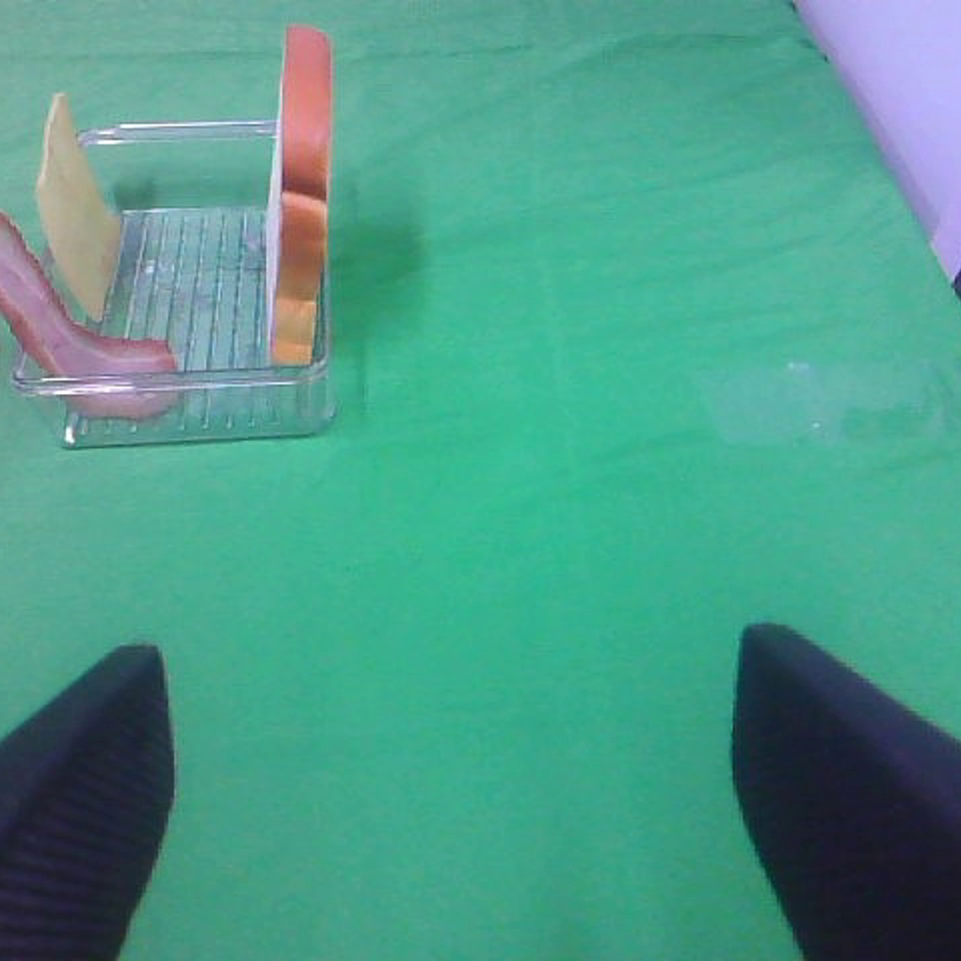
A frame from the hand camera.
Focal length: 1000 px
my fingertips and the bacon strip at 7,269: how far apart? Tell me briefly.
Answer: 14.7 inches from the fingertips.
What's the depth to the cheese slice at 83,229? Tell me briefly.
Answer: I'd say 19.9 inches.
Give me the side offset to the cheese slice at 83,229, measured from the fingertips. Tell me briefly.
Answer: 6.7 inches to the left, approximately.
